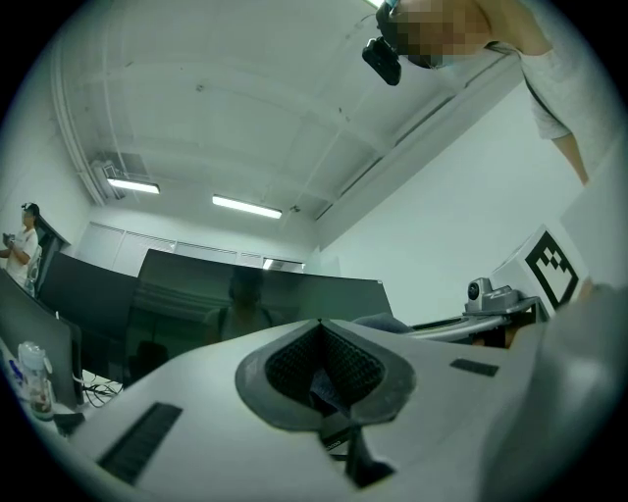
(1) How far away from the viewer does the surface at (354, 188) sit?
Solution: 109.9in or so.
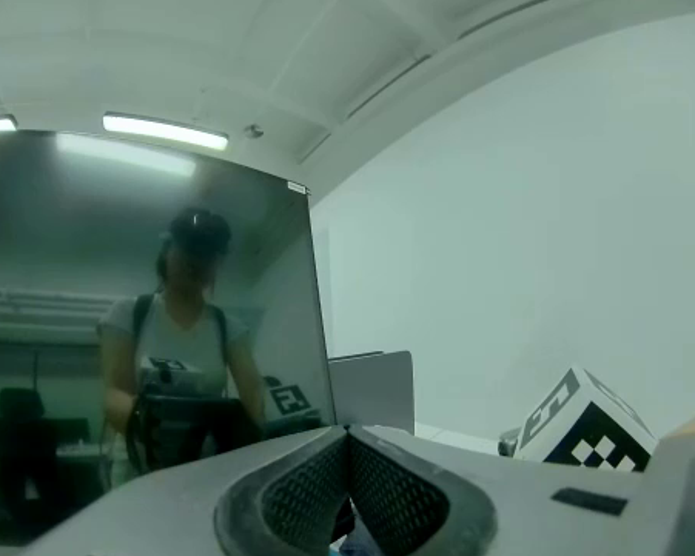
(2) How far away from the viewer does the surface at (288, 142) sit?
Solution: 122.8in or so.
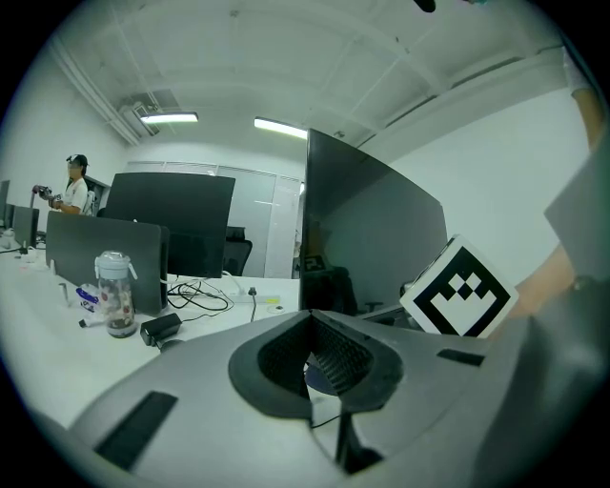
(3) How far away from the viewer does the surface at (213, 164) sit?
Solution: 89.2in or so.
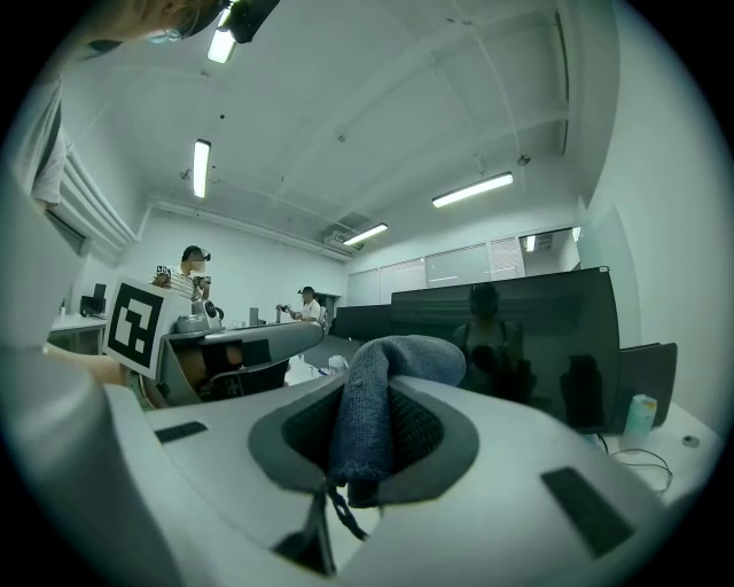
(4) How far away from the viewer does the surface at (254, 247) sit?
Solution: 133.6in or so.
